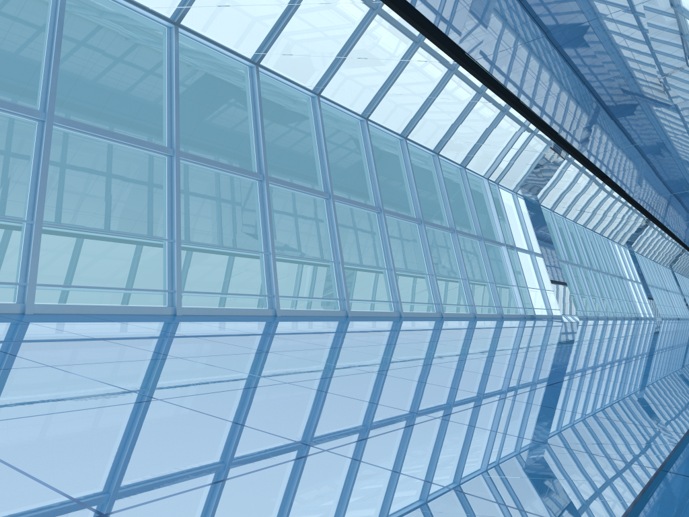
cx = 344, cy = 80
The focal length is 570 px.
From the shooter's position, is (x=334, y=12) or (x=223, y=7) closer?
(x=334, y=12)

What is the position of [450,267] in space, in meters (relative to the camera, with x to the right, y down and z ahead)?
(6.54, 11.51, 35.15)

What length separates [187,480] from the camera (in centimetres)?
175

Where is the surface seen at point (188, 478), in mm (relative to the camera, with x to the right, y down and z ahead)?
(-486, 1235, 1768)

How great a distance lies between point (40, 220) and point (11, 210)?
57.7m

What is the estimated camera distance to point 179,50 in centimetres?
5751

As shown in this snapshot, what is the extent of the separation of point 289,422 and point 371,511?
1011mm

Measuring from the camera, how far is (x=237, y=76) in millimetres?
54428

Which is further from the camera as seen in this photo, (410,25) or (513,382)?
(410,25)

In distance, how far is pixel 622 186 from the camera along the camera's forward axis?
1500cm

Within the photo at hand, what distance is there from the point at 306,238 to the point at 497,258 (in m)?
14.4

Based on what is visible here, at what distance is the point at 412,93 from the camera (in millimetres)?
10299

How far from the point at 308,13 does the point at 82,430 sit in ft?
18.6

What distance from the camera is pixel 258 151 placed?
34.2ft

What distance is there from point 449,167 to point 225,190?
2042 centimetres

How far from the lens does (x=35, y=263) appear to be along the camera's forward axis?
20.5 ft

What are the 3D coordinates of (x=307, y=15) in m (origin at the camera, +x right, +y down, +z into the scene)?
(-0.49, -0.86, 7.43)

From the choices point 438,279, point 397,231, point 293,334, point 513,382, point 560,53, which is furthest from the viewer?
point 397,231

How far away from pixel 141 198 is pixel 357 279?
25063mm

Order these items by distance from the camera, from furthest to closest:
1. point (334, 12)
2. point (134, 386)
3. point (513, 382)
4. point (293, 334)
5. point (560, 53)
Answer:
point (560, 53)
point (334, 12)
point (293, 334)
point (513, 382)
point (134, 386)

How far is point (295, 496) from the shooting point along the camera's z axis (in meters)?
1.71

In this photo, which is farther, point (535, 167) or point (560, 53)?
point (535, 167)

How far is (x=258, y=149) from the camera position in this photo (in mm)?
10440
